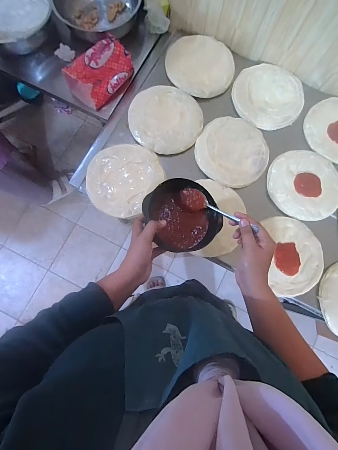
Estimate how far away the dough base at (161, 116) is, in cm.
66.3
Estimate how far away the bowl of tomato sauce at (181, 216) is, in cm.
46.2
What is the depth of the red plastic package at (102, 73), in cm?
67.5
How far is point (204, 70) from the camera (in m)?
0.676
